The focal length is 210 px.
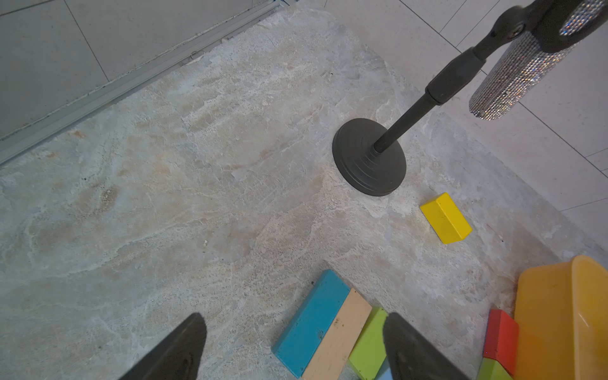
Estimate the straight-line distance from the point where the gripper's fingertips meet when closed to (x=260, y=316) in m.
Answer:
0.114

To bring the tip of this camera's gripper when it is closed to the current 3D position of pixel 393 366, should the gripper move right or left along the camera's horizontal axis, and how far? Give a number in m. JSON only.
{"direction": "right", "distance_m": 0.039}

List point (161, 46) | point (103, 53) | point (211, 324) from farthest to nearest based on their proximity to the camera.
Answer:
1. point (161, 46)
2. point (103, 53)
3. point (211, 324)

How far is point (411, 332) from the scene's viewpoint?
0.251ft

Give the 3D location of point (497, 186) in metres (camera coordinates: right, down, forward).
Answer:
(0.353, -0.020, 0.371)

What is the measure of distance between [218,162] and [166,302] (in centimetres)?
13.1

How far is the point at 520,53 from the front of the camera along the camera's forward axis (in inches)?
6.77

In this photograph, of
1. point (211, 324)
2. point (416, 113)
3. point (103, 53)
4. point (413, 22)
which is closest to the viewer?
point (211, 324)

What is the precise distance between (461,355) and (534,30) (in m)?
0.293

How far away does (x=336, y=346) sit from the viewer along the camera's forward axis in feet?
0.626

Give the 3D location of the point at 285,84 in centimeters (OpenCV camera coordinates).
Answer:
(-1.4, -15.1, 30.1)

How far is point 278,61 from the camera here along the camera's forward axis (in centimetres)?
31.3

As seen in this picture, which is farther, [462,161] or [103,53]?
[462,161]

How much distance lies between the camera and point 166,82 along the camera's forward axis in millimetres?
246

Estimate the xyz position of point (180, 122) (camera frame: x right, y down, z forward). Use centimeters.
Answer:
(-12.7, -7.8, 23.4)

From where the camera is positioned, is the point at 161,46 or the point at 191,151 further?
the point at 161,46

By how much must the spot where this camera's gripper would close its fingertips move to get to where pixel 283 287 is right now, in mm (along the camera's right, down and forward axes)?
(-12, 31, 112)

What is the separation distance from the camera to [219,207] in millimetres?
215

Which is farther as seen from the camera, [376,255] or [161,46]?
[161,46]

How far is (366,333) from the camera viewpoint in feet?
0.663

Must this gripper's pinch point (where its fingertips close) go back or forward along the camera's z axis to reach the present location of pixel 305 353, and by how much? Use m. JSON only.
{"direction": "forward", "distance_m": 0.086}

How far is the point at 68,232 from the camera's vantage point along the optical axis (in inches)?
6.75

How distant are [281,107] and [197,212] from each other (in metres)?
0.167

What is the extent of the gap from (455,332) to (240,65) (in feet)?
1.354

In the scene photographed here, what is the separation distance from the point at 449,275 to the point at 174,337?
12.35 inches

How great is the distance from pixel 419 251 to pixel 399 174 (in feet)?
0.321

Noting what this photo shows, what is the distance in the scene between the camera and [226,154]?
237mm
